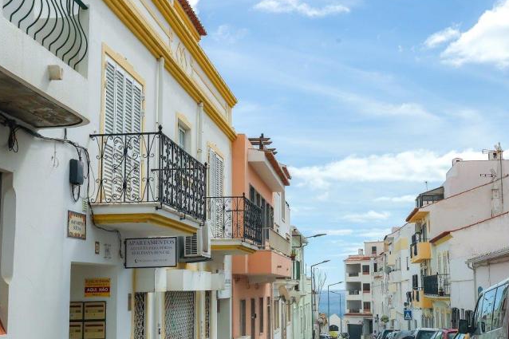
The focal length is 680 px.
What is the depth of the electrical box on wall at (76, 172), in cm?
828.1
